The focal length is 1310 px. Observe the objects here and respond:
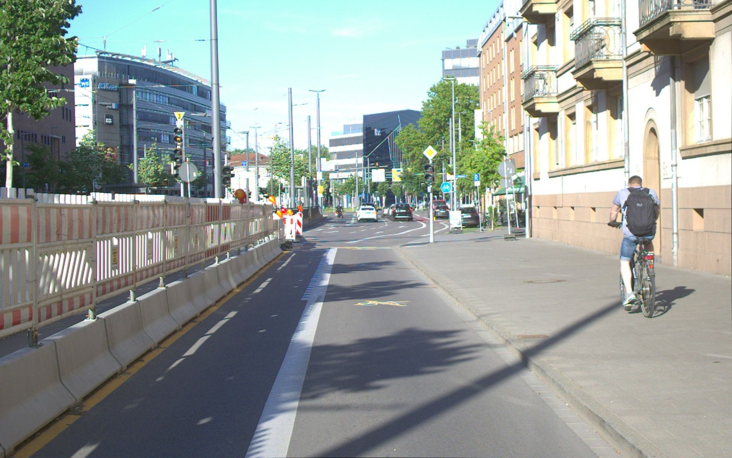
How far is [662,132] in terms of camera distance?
28948 mm

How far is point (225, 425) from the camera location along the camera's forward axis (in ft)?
30.1

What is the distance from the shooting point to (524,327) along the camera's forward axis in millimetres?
15661

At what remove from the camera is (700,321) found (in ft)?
50.5

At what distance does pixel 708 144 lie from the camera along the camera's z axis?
25.6 m

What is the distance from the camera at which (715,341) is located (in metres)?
13.3

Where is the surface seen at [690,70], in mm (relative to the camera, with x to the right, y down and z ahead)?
(6511, -3037, 26018)

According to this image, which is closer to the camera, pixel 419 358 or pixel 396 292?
pixel 419 358

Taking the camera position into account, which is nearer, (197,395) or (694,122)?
(197,395)

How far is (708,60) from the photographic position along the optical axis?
82.2 ft

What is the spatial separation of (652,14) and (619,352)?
14459 millimetres

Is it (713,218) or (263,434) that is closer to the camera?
(263,434)

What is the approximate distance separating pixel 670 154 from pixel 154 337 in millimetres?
18285

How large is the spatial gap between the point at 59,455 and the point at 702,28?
17.8 m

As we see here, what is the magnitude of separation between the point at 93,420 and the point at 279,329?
685cm

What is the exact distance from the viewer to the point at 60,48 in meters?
19.4

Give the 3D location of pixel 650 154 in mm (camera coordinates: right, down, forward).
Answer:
(6587, -1584, 29929)

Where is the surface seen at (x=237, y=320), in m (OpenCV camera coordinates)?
(-1.68, 1.27, 17.44)

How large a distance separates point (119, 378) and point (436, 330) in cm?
569

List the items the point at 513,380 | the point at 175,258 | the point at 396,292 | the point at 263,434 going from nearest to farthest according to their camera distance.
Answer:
the point at 263,434, the point at 513,380, the point at 175,258, the point at 396,292

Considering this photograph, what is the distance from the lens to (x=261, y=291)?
23284 millimetres

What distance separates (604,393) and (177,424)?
3.36 meters

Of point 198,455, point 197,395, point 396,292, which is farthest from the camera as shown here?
point 396,292
